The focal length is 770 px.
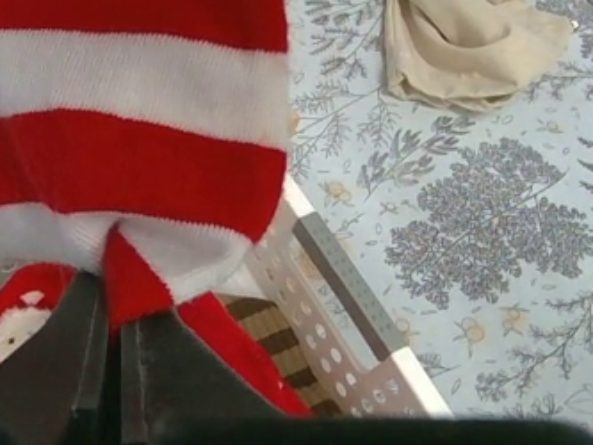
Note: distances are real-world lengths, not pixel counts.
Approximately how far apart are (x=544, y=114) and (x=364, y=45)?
0.136 meters

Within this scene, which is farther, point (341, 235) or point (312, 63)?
point (312, 63)

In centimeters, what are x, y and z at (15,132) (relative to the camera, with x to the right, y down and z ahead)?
(-4.5, -1.4, 11.6)

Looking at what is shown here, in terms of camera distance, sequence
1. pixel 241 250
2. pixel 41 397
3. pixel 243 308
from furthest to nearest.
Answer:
pixel 243 308 > pixel 241 250 > pixel 41 397

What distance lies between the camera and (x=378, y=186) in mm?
527

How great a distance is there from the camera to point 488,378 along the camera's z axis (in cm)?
48.0

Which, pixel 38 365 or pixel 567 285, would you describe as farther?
pixel 567 285

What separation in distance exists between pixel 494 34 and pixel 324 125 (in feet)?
0.426

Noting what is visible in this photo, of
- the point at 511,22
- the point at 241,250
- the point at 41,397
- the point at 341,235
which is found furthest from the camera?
the point at 511,22

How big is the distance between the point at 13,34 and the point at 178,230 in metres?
0.044

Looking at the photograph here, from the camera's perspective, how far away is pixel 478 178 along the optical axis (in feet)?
1.803

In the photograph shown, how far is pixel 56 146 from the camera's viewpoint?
0.113 meters

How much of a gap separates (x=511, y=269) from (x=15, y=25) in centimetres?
44.3

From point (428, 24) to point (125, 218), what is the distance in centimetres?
50.7

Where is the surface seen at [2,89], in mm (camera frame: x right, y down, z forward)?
(-48, -22, 118)

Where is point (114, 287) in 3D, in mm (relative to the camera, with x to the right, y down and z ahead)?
(-27, 10, 110)

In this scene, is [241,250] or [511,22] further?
[511,22]

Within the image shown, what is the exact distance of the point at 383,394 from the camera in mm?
392

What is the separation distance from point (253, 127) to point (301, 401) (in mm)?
302

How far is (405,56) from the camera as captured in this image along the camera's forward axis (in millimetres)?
564

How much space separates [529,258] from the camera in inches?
20.79

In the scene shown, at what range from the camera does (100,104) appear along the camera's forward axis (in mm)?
115

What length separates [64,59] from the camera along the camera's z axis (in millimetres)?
118
